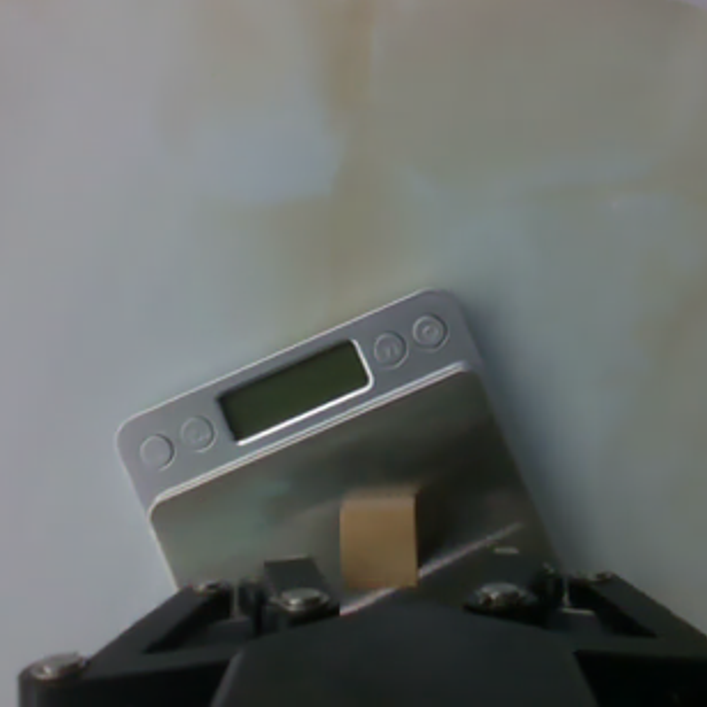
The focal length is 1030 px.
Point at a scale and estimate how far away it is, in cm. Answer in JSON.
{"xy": [359, 412], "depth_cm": 28.7}
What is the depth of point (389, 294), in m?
0.303
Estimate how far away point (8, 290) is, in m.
0.304
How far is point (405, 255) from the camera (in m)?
0.304
